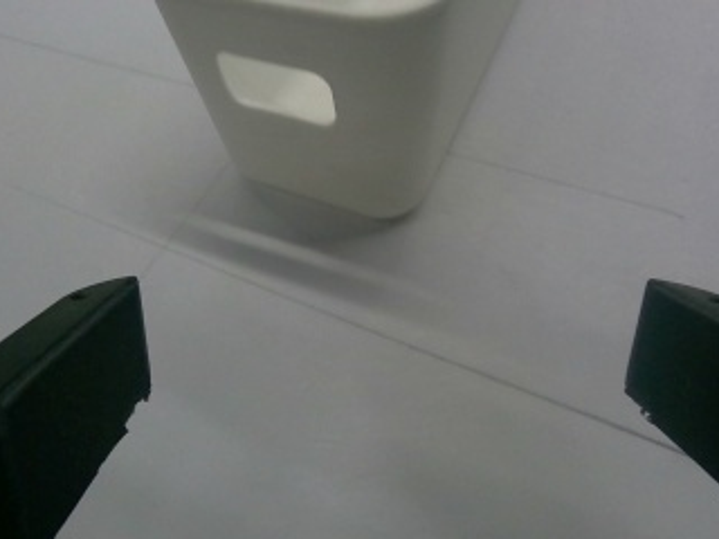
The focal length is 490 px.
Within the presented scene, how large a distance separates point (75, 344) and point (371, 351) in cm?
11.8

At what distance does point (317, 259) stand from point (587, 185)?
0.386ft

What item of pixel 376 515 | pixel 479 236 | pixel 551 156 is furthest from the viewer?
pixel 551 156

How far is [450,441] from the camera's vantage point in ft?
0.518

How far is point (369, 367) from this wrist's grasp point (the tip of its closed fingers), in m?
0.066

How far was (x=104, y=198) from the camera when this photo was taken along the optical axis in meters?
0.221

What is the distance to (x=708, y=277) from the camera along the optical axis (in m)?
0.183

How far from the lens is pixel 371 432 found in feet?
0.527

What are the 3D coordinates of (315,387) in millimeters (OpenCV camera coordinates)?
(-15, 41, 169)

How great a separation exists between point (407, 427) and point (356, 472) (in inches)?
0.86

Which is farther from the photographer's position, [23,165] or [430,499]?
[23,165]

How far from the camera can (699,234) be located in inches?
7.61

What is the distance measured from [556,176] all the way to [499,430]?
11.3cm

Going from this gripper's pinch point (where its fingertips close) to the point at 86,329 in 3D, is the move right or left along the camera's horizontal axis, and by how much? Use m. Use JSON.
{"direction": "left", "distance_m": 0.045}

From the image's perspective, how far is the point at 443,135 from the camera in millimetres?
198

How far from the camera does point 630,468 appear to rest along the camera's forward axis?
151 millimetres

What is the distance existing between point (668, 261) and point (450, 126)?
0.324 feet

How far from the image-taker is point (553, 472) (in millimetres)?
151

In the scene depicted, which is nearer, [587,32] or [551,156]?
[551,156]

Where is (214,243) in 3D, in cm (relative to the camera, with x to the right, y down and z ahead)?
(-6.1, -1.1, 20.4)

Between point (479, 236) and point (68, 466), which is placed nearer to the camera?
point (68, 466)

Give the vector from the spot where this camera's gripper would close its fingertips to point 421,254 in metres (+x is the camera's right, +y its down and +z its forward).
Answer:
(0.020, -0.012, 0.082)

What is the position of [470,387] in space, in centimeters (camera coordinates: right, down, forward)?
(3.7, 4.0, 16.6)

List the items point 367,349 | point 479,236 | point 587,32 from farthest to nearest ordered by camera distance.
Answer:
1. point 587,32
2. point 479,236
3. point 367,349

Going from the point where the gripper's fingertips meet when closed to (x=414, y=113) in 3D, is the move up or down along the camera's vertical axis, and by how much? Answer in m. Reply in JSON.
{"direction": "up", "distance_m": 0.054}

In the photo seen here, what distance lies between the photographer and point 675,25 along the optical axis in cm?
25.9

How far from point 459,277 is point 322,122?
0.255 feet
